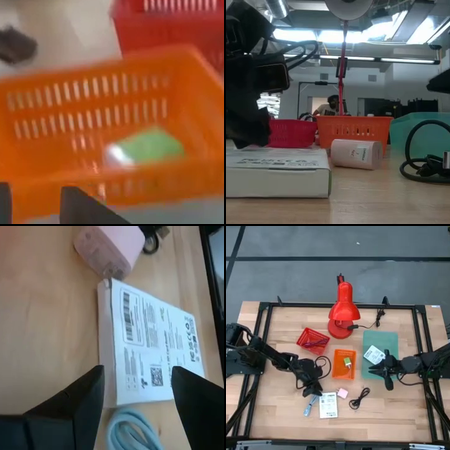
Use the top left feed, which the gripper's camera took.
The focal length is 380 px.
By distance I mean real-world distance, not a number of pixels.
Euclidean the spot at 71,141–the spot at 168,175	10.9 cm
the green cube located at 144,147 z-depth	24.3 cm
camera depth of the spot at 168,175	20.6 cm
the spot at 132,19 depth estimate	33.9 cm
the spot at 183,175 depth (from camera)	20.9 cm
distant one of the spot at 120,2, the spot at 71,141	The spot at 120,2
